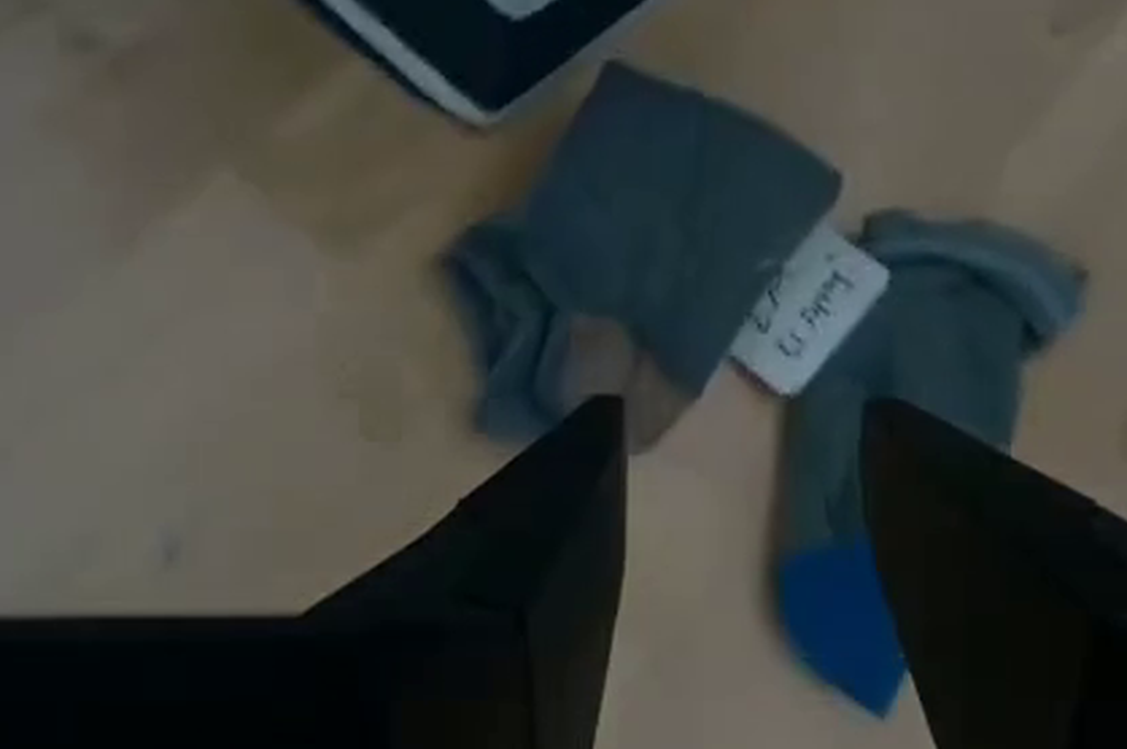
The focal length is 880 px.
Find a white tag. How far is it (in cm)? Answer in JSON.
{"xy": [810, 313], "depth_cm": 25.5}
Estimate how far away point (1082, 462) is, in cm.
28.0
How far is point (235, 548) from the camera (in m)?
0.212
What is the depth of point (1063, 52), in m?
0.320
